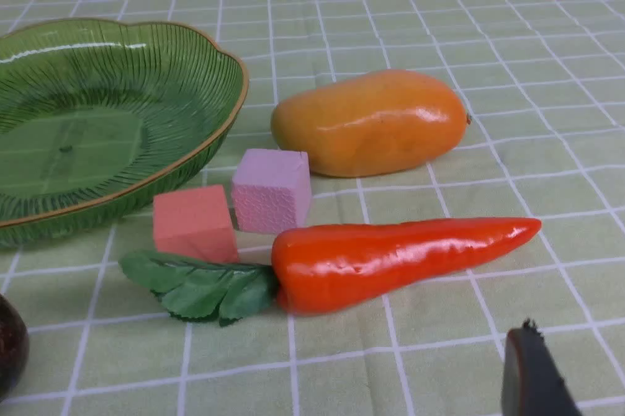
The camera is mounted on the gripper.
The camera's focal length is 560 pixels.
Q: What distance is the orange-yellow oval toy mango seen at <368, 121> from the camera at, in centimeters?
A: Approximately 33.7 centimeters.
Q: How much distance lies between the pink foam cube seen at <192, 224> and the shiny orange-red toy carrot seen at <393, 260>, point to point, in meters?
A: Approximately 0.102 meters.
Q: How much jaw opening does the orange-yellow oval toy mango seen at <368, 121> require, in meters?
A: Approximately 0.063 meters.
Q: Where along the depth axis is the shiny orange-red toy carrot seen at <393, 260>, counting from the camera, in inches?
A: Approximately 10.9 inches.
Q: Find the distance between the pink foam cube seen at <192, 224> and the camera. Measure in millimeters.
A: Approximately 282 millimeters.
